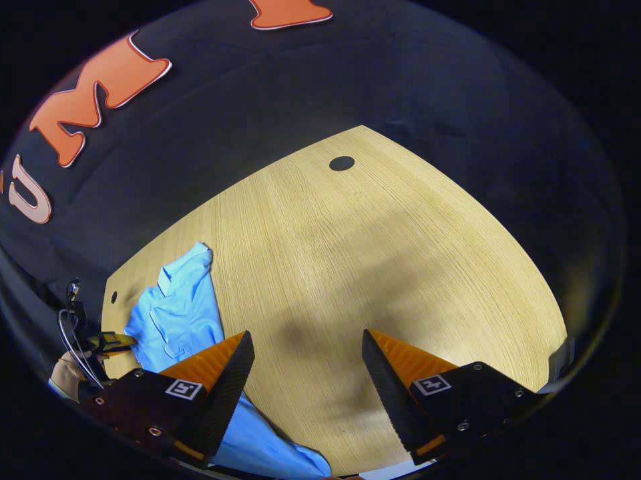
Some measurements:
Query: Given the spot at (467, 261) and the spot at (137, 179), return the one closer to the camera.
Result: spot at (467, 261)
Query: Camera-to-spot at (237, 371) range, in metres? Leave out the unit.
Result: 0.095
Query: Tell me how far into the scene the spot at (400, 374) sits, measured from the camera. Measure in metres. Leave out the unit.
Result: 0.082
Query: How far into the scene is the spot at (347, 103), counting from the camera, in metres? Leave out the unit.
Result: 0.401
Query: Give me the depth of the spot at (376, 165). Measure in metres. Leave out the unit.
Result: 0.387
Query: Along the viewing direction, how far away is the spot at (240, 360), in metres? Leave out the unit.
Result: 0.104
